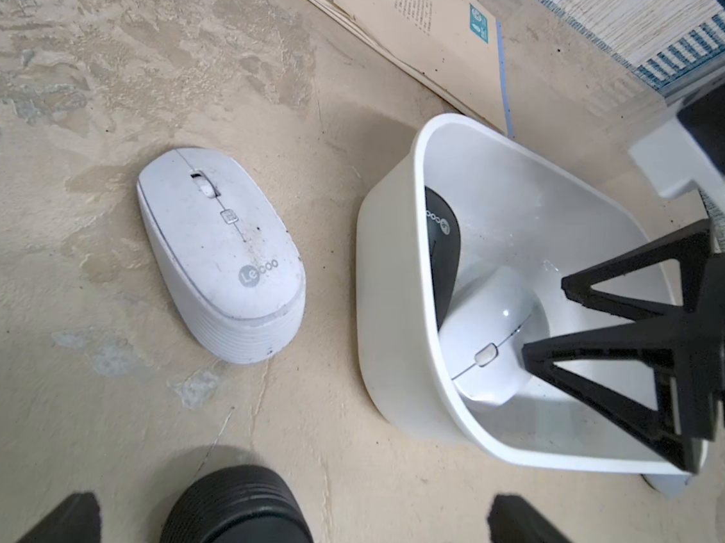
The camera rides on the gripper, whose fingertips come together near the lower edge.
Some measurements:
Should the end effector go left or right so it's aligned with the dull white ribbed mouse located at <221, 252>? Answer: Hmm, left.
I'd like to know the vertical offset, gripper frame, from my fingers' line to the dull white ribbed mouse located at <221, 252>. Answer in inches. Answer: I'd say 0.6 inches up.
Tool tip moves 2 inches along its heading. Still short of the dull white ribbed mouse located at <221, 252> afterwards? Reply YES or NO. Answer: YES
